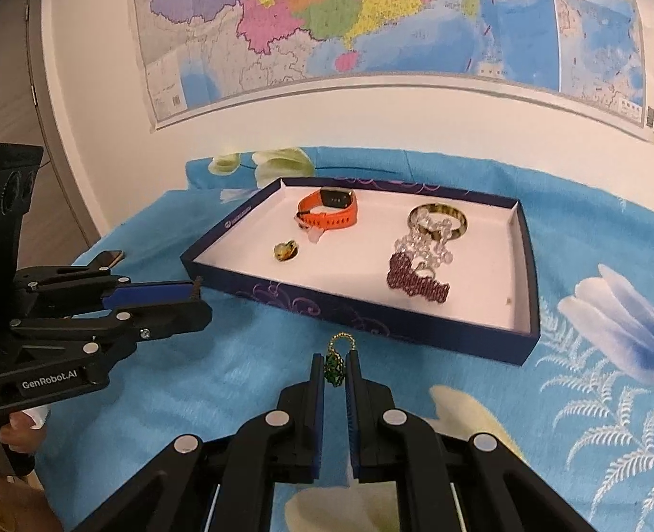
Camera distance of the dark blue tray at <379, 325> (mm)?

Close to 184mm.

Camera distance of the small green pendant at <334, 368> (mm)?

Close to 126mm.

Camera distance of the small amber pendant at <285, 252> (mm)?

Close to 271mm.

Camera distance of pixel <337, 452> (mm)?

Close to 132mm.

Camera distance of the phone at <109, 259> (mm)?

Close to 340mm.

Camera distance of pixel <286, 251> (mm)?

Close to 271mm.

